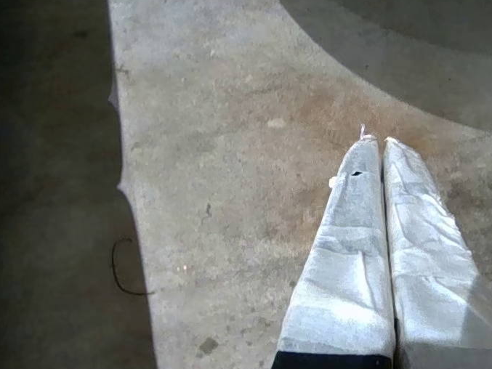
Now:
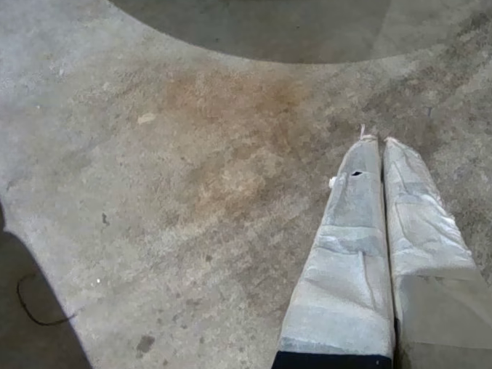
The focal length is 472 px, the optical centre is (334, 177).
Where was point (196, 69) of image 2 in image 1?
[337, 90]
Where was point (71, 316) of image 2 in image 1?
[150, 292]
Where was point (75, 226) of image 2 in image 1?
[180, 207]
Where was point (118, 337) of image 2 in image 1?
[185, 329]
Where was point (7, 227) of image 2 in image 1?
[121, 185]
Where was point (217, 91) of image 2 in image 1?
[350, 119]
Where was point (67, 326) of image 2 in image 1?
[144, 301]
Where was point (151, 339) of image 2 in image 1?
[215, 343]
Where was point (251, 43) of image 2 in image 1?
[398, 81]
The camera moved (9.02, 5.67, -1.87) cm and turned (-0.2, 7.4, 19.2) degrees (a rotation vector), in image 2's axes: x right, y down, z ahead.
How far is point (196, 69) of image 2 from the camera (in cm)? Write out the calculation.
Same point in image 1: (337, 90)
Lens distortion: small
With the camera's turn undone = (337, 90) rotated by (0.2, -7.4, -19.2) degrees = (247, 101)
Parallax in x = 247 - 196 = 51 px
Pixels from centre = 247 - 334 = -87 px
Depth = (focal length · move right - pixels from centre · move ahead) / parallax = (472 · 9.02 - (-87) · (-1.87)) / 51 = (4257.44 - 162.69) / 51 = 4094.75 / 51 = 80.3 cm
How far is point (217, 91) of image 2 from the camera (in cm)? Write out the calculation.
Same point in image 1: (350, 119)
Lens distortion: small
With the camera's turn undone = (350, 119) rotated by (0.2, -7.4, -19.2) degrees = (270, 125)
Parallax in x = 270 - 217 = 53 px
Pixels from centre = 270 - 334 = -64 px
Depth = (focal length · move right - pixels from centre · move ahead) / parallax = (472 · 9.02 - (-64) · (-1.87)) / 53 = (4257.44 - 119.68) / 53 = 4137.76 / 53 = 78.1 cm
